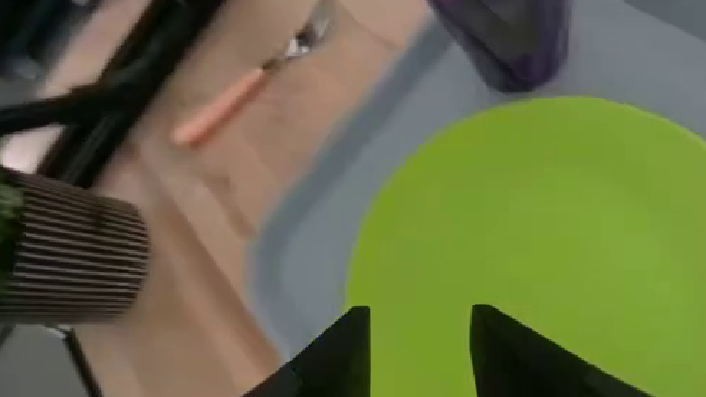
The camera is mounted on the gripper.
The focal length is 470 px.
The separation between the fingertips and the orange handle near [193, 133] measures 15.4 in.
